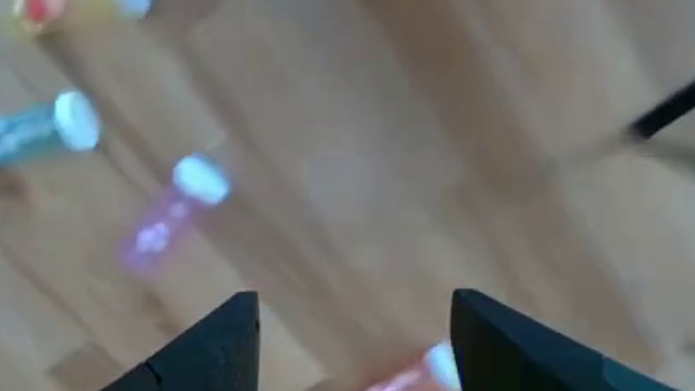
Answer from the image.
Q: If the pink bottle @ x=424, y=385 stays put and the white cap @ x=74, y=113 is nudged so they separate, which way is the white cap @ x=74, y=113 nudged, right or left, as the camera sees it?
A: left
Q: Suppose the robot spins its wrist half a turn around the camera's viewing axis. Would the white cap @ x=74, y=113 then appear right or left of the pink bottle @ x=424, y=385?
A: right
